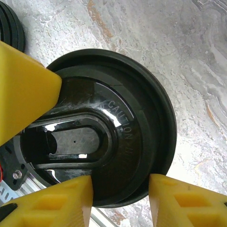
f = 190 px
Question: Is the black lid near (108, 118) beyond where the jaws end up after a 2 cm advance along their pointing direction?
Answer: Nope

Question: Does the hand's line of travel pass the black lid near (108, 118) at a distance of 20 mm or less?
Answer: Nope

